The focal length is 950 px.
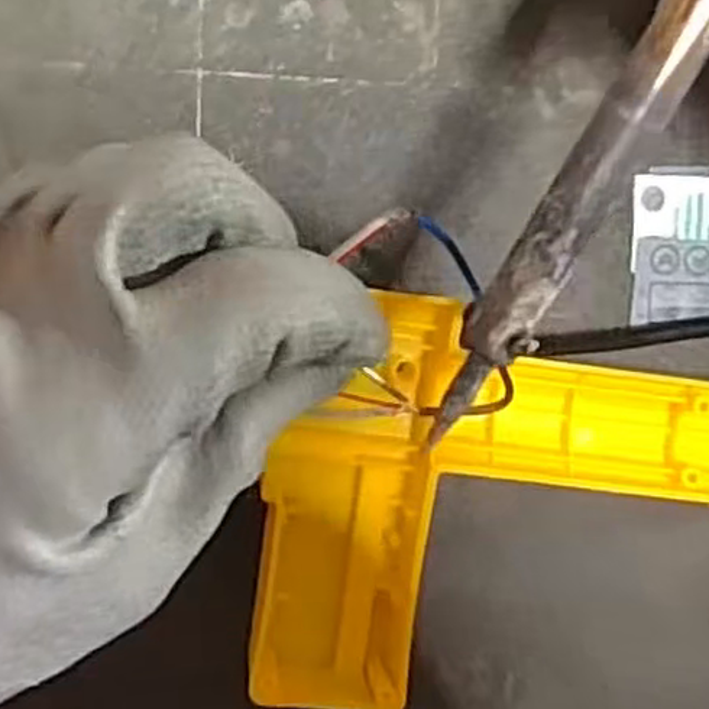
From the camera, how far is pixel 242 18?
0.263m

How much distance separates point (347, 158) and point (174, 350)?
137mm

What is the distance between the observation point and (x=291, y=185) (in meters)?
0.269

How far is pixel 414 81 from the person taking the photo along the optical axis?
274 millimetres

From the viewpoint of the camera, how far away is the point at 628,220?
0.947ft

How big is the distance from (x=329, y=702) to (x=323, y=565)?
38mm

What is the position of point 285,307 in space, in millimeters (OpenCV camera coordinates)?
(-12, -8, 157)

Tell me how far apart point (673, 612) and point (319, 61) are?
0.202 meters

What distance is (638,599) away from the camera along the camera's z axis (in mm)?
310

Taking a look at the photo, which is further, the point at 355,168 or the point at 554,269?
the point at 355,168

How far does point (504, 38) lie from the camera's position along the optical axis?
0.908 ft

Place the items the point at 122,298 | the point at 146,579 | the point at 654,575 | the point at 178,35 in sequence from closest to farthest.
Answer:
the point at 122,298, the point at 146,579, the point at 178,35, the point at 654,575

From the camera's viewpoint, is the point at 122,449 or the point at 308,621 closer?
the point at 122,449

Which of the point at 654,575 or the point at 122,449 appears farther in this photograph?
the point at 654,575

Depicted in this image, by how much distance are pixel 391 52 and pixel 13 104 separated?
109 millimetres

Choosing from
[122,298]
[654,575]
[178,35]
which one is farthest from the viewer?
[654,575]

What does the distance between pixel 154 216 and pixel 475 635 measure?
19.4 cm

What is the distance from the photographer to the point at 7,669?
6.80 inches

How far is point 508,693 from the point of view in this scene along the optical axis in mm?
299

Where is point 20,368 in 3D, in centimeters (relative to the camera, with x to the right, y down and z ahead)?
(-5.3, 0.2, 14.7)

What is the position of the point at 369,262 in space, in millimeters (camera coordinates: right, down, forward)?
(4, -27, 279)

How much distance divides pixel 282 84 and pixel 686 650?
21.4 cm

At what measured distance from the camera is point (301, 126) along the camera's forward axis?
26.9cm
